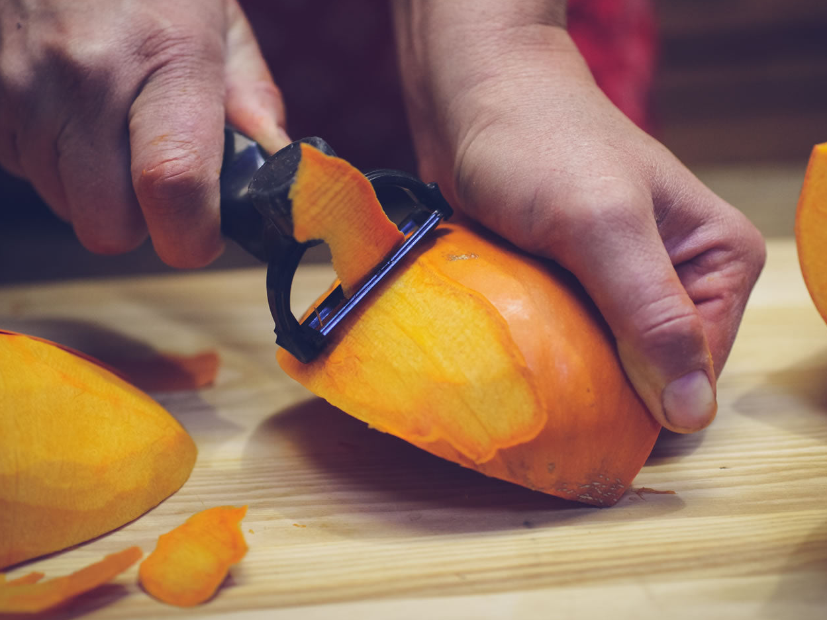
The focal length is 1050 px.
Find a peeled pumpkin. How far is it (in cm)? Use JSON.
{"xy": [469, 349], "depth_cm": 31.3}
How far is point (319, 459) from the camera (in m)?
0.361
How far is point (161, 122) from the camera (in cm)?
37.0
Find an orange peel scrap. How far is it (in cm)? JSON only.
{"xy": [195, 556], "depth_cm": 30.4}
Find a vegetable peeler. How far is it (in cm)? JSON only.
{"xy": [276, 232], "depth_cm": 34.3}
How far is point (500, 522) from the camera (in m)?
0.322
